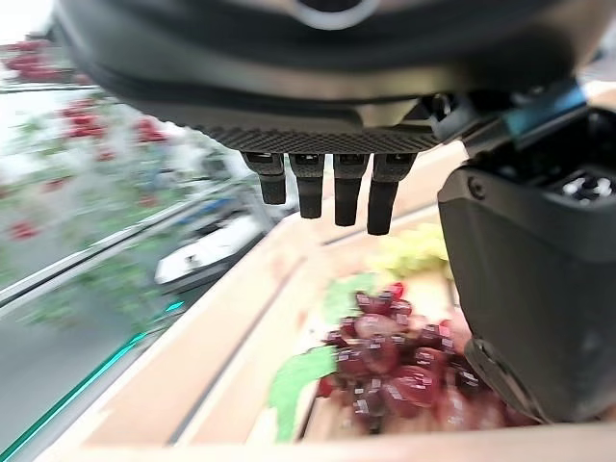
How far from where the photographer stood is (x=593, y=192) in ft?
0.149

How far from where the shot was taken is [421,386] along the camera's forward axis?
170 mm

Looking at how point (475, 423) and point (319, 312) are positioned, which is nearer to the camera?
point (475, 423)

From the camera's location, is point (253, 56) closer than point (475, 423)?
Yes

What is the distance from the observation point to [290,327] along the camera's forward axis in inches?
14.17

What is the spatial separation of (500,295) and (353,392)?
0.526 ft

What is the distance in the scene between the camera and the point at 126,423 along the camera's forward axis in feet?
0.643

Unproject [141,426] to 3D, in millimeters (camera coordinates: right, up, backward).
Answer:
(-127, -129, -202)

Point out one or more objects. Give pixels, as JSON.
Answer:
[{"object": "red grapes", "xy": [395, 366]}]

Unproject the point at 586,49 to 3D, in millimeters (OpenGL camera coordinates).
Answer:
(39, 29, -43)

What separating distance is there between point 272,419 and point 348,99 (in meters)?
0.284

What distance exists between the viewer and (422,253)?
1.095 feet

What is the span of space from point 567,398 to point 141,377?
248 millimetres

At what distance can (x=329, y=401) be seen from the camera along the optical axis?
230mm

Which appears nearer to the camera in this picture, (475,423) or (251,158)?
(251,158)

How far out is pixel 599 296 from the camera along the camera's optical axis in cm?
4.7

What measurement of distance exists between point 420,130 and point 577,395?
64 millimetres

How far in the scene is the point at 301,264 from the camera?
1.413 feet
